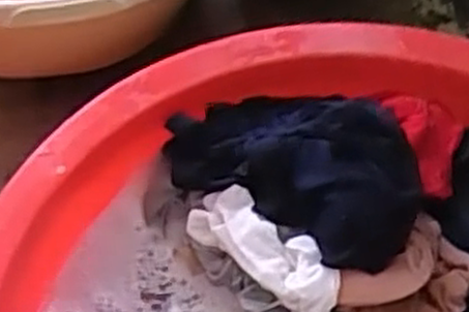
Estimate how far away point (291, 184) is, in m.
0.66
